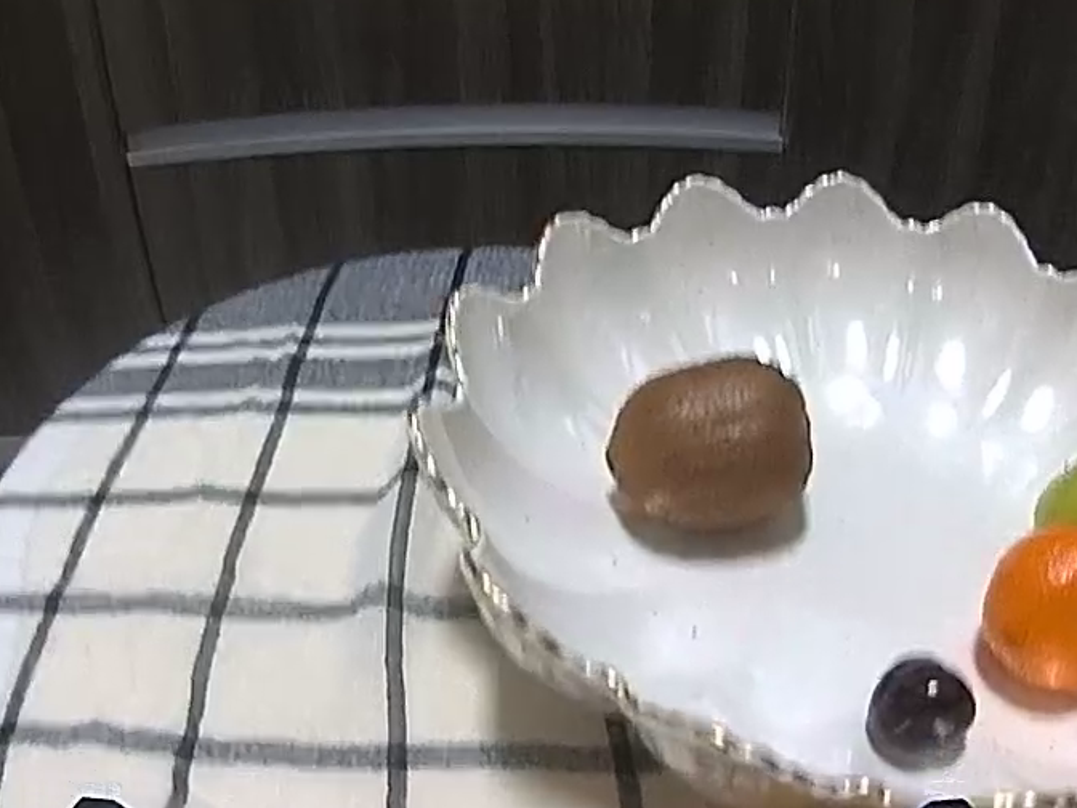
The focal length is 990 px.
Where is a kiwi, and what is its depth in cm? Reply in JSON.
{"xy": [710, 444], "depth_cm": 28.2}
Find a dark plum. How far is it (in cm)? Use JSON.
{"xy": [922, 712], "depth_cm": 23.4}
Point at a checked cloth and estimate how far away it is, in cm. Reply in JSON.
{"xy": [246, 669], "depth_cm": 28.4}
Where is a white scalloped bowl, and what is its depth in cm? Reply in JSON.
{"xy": [871, 316], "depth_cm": 36.4}
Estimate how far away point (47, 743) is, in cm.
26.2
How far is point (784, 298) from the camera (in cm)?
36.7
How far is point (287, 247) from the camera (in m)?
0.862
